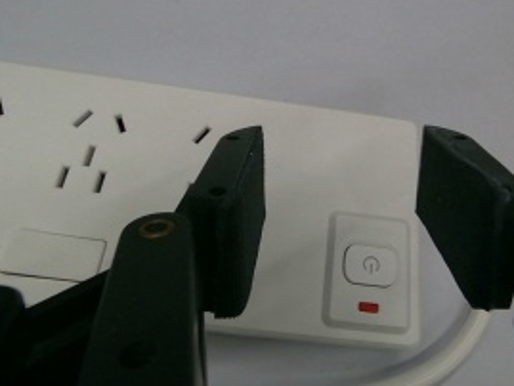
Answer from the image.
Q: If this photo were rotated 90 degrees counterclockwise, would the power button seen at 369,262 be below or above the white power strip?
A: above
Q: To centre the white power strip, which direction would be counterproductive to pan, left or right?
A: right
